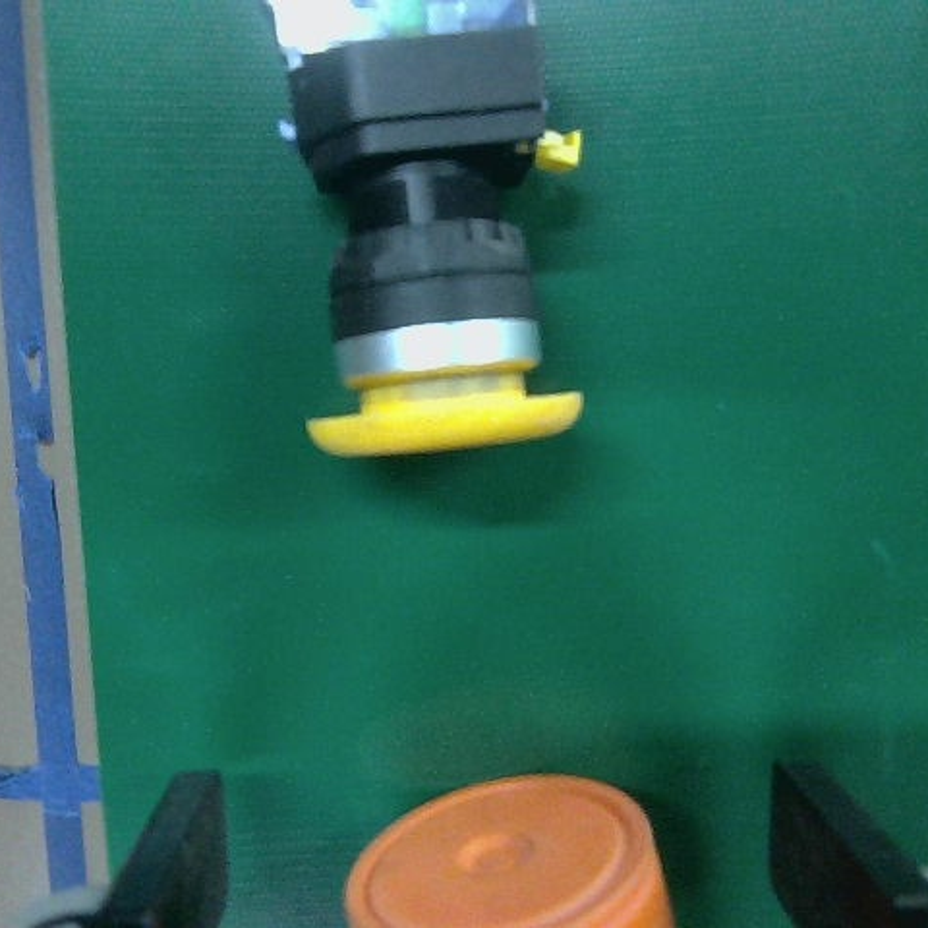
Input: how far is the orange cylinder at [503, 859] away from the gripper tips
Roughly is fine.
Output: That's about 0.03 m.
